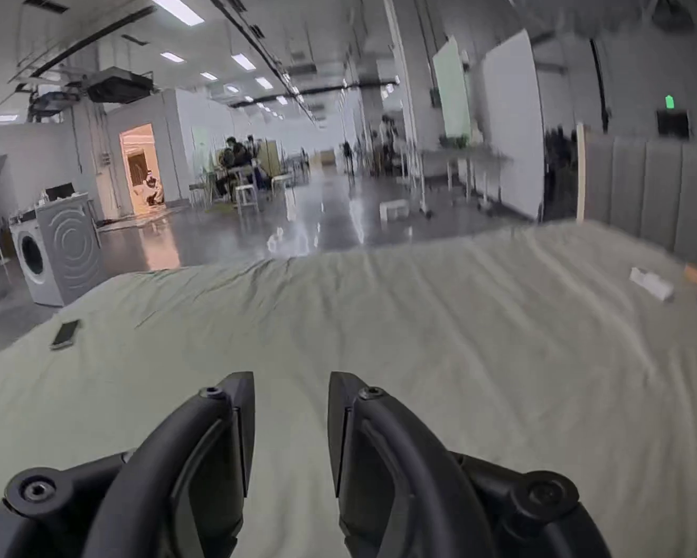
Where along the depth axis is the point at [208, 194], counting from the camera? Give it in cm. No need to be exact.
It's roughly 558 cm from the lens.

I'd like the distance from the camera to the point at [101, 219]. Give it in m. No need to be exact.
5.27 m or so.

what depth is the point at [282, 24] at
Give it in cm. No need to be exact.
The point at [282, 24] sits about 541 cm away.

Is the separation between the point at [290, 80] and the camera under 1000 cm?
Yes.

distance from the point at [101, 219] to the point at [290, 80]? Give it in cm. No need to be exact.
Close to 586 cm.

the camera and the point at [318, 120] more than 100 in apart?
Yes.

